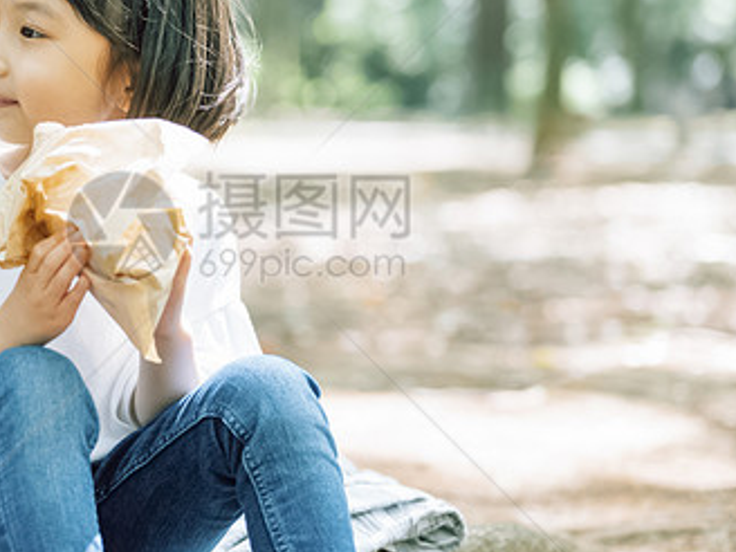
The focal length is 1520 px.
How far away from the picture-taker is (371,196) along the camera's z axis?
11.9 meters

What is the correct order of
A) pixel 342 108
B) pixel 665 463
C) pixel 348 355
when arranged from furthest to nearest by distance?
1. pixel 342 108
2. pixel 348 355
3. pixel 665 463

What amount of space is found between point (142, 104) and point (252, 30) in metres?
0.43

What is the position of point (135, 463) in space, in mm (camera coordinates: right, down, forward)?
(-338, 272, 2202)

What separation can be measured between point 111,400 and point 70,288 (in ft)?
0.95

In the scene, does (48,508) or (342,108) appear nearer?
(48,508)

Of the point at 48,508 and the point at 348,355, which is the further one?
the point at 348,355

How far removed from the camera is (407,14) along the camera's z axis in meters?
32.8

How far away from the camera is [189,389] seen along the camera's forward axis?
2.25m

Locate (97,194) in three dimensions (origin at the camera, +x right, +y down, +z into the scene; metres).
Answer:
(-0.35, -0.11, 1.97)

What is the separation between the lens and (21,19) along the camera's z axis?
2.23m

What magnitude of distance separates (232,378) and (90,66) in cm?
53

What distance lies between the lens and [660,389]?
18.8ft

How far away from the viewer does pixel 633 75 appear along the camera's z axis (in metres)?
28.4

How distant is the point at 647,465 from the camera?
460cm

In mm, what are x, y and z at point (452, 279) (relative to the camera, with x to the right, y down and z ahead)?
(458, 16, 8487)

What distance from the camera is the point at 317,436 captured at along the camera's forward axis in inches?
83.2

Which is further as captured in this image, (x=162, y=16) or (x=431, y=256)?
(x=431, y=256)

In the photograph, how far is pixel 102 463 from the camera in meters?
2.25

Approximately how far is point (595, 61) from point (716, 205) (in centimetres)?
2736

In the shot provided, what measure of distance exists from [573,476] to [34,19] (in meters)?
2.66

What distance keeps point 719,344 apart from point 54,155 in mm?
5064

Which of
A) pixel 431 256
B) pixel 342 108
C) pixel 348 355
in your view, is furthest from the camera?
pixel 342 108
